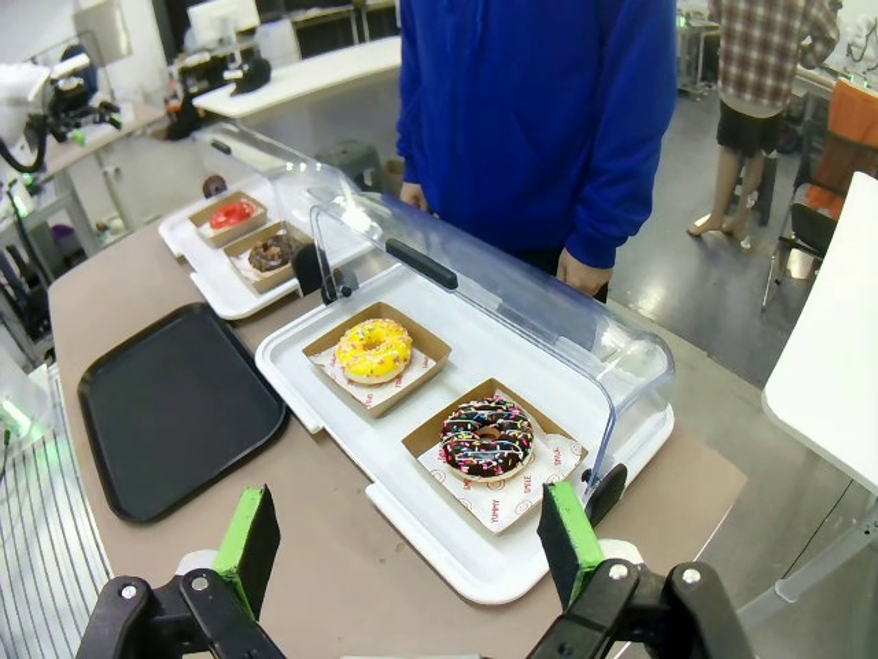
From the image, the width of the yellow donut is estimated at 9.2 cm.
